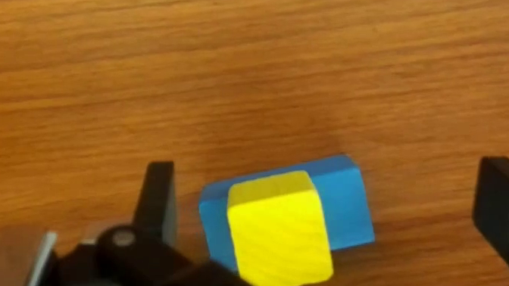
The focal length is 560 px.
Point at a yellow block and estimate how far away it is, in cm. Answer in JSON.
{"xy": [276, 218], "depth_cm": 17.2}
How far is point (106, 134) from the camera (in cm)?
23.0
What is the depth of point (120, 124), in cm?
22.9
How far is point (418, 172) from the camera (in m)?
0.228
